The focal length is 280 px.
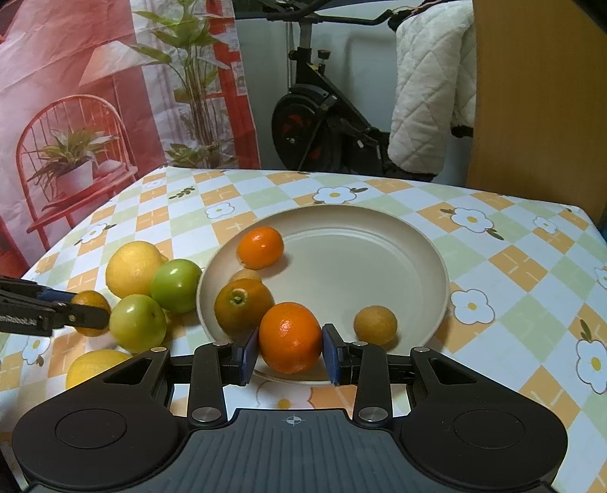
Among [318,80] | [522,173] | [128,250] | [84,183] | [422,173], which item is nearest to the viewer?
[128,250]

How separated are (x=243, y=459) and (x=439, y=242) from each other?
280 millimetres

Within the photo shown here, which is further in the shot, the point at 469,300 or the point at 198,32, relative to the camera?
the point at 198,32

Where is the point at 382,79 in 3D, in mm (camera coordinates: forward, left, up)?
(1043, -417, 852)

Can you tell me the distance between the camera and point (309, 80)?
40.15 inches

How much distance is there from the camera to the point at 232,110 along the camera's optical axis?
3.209 ft

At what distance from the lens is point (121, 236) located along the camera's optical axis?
36.7 cm

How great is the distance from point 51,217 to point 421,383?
3.553 feet

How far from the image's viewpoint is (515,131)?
13.59 inches

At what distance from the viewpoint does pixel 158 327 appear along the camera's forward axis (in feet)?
0.65

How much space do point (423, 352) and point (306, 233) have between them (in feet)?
0.70

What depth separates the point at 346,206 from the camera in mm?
282

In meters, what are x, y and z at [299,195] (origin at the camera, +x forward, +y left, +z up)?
(0.380, -0.011, 0.095)

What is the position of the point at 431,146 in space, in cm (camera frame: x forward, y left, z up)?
(61.8, -36.0, 30.4)

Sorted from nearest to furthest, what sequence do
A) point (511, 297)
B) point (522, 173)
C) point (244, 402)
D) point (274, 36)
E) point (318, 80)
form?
point (244, 402) → point (511, 297) → point (522, 173) → point (318, 80) → point (274, 36)

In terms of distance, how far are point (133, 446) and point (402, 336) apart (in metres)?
0.18

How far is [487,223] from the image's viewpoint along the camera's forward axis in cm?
27.8

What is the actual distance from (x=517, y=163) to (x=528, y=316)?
380mm

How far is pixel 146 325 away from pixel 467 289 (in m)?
0.26

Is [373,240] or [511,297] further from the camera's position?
[373,240]

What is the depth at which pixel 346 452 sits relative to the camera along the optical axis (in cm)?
4.6

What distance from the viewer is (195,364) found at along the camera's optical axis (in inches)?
3.24
